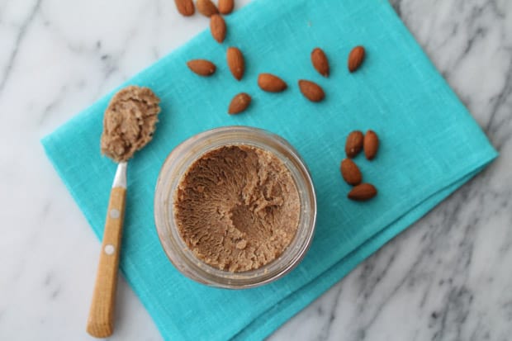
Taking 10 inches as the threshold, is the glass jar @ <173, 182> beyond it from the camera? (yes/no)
yes
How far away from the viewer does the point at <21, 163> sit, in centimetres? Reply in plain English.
The point at <21, 163> appears at a camera distance of 54.8 centimetres.
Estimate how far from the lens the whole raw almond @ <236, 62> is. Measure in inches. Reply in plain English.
The camera is separated from the whole raw almond @ <236, 62> by 21.2 inches.
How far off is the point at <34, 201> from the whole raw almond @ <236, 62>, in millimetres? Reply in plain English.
In the real scene, the whole raw almond @ <236, 62> and the point at <34, 201> are separated by 161 millimetres, point to point.
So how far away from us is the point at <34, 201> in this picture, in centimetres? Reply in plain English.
The range from the camera to the point at <34, 201> is 54.8 centimetres.
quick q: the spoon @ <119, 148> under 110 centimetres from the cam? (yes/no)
yes
